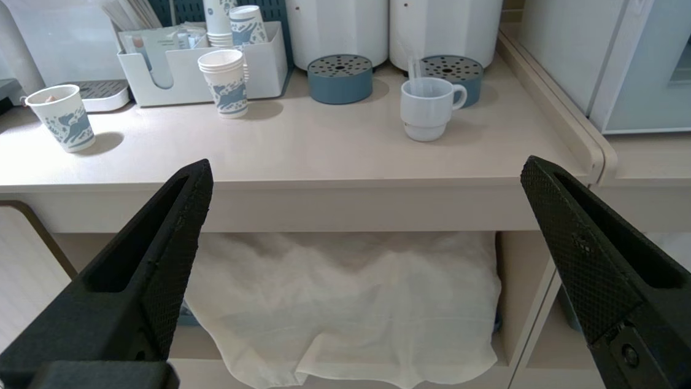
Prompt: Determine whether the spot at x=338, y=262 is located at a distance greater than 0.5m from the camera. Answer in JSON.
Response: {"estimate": true}

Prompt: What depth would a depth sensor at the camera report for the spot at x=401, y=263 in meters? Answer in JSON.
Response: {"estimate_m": 0.800}

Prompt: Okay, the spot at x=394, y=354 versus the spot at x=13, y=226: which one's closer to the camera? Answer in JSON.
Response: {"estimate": "spot at x=13, y=226"}

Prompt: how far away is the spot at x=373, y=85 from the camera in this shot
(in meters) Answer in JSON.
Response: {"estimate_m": 0.773}

